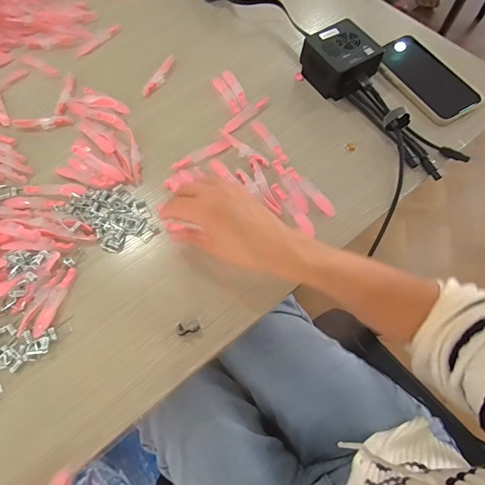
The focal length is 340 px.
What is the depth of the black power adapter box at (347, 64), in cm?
45.2
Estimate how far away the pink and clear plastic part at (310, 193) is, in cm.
40.4
